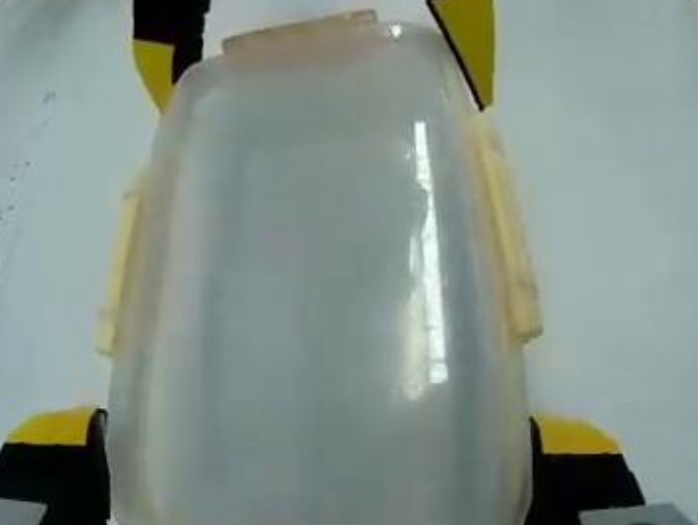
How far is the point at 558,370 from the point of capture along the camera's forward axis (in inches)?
5.81

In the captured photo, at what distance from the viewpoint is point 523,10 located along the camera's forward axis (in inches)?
8.88

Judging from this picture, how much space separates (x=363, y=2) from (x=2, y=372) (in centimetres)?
34.7

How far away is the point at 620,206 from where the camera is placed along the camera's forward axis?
0.549 feet

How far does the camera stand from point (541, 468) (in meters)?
0.077

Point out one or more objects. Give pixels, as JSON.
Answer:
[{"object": "clear plastic container", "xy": [312, 310]}, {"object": "white table", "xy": [679, 229]}]

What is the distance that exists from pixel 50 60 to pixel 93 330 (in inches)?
13.37

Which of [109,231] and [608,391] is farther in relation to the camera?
[109,231]

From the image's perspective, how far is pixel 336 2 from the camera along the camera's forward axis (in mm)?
256

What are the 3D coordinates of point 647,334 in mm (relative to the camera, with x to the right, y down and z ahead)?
(129, 34, 144)

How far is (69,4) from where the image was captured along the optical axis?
1.255ft

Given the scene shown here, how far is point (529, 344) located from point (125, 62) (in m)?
0.346

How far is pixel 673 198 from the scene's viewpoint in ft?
0.533

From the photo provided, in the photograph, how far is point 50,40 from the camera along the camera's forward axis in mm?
349

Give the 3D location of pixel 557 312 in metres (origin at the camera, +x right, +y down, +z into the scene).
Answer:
(0.086, 0.022, 0.156)

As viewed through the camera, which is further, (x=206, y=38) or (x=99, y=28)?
(x=99, y=28)

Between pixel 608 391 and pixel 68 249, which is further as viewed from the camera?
pixel 68 249

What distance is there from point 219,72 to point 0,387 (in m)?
0.232
